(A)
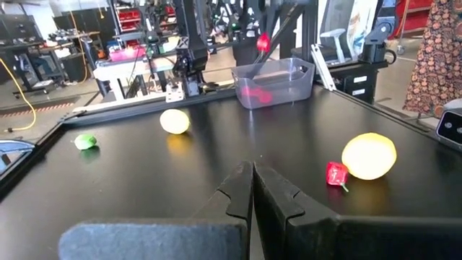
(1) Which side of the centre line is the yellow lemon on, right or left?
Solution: right
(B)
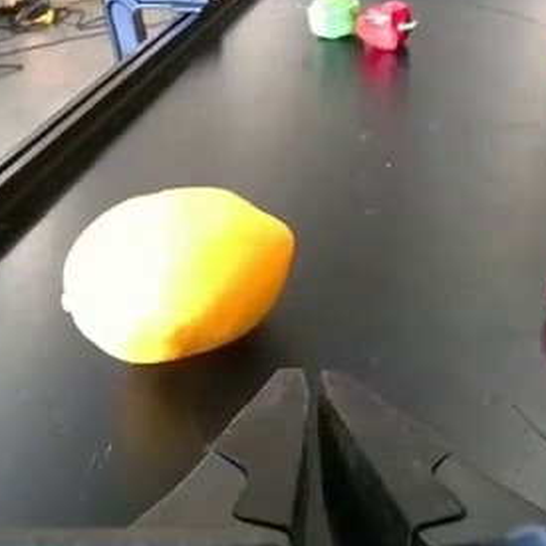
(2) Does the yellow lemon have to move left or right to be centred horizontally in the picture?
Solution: right
